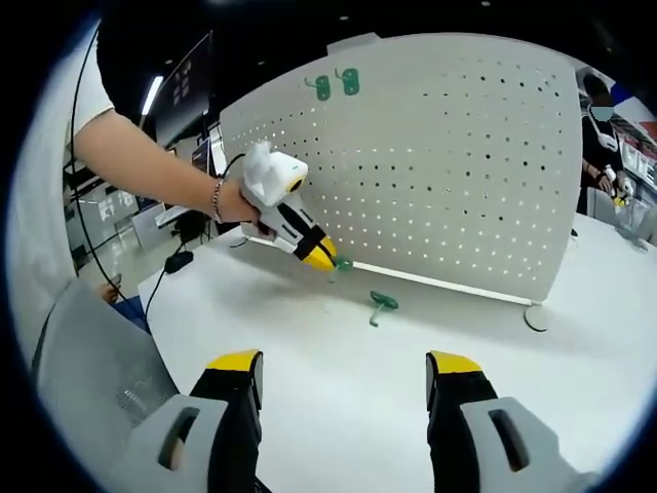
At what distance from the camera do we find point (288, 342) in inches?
10.16

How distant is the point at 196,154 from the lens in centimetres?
78.2

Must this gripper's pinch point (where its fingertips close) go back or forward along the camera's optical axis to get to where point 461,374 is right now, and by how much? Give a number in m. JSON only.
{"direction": "back", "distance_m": 0.054}

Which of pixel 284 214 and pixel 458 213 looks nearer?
pixel 458 213

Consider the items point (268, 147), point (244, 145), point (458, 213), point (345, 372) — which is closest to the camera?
point (345, 372)

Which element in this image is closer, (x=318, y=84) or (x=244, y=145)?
(x=318, y=84)

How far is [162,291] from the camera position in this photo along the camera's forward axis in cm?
38.2

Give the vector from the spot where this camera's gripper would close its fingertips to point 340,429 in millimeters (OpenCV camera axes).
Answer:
(-12, 108, 25)

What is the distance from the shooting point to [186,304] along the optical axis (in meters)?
0.337

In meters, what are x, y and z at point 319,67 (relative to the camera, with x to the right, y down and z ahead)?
(-0.033, -0.294, 0.249)

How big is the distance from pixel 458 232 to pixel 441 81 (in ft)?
0.677

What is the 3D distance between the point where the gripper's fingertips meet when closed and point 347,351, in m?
0.127

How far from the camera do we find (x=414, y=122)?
0.765 feet

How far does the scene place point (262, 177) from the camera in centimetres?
23.9

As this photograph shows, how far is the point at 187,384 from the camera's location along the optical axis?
0.613 feet

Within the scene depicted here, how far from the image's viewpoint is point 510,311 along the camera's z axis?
242 mm

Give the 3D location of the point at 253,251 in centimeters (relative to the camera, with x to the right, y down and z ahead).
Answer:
(-22.0, -0.5, 51.4)

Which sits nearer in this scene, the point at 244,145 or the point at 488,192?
the point at 488,192

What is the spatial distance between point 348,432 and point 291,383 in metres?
0.085

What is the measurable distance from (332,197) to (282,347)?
9.77 inches

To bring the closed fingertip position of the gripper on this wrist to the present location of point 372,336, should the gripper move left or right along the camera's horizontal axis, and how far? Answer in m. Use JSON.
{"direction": "right", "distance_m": 0.028}

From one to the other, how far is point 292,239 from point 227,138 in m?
0.388

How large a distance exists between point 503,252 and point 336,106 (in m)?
0.323

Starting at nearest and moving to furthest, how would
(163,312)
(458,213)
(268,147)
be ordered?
(268,147), (458,213), (163,312)

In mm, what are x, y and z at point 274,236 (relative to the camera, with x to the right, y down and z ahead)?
(-91, -23, 290)

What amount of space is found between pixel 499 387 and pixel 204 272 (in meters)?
0.579

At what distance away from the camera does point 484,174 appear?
0.215 metres
